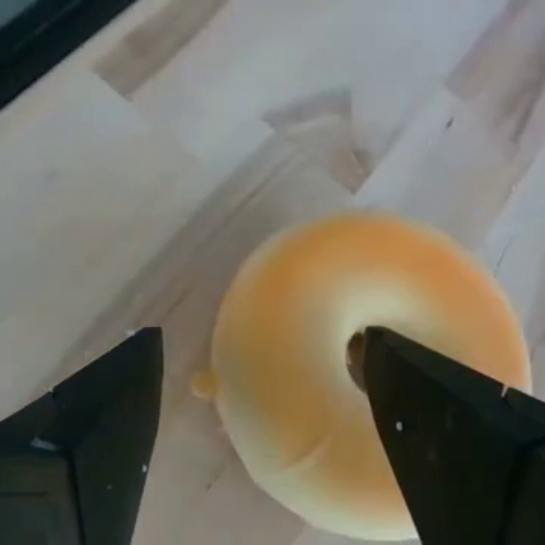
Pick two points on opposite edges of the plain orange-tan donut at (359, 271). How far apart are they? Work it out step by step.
Actual span ~ 7.7 cm
Edge pixels: (262, 486), (450, 243)
Span in the image = sqrt((450 - 262)**2 + (486 - 243)**2) = 307 px
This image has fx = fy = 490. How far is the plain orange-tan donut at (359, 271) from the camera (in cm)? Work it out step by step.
Distance = focal length * actual span / span in the image = 490 * 7.7 / 307 = 12.3 cm
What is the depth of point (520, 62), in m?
0.193
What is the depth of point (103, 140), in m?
0.150
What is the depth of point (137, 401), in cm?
8.0
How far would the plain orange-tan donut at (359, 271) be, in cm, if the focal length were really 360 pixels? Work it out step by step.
Distance = focal length * actual span / span in the image = 360 * 7.7 / 307 = 9.0 cm
